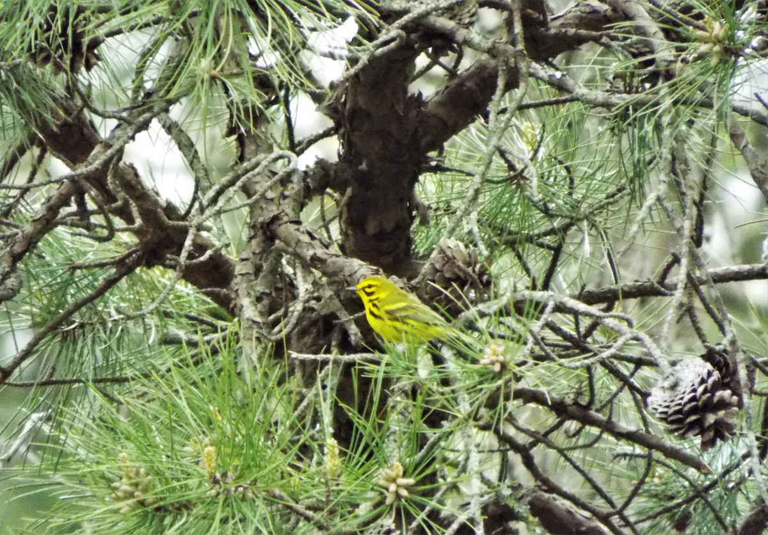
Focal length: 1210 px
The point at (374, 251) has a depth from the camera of 131.3 cm.
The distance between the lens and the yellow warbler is 101.3 cm.
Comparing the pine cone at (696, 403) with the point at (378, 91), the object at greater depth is the point at (378, 91).
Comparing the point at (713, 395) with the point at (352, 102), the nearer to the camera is the point at (713, 395).
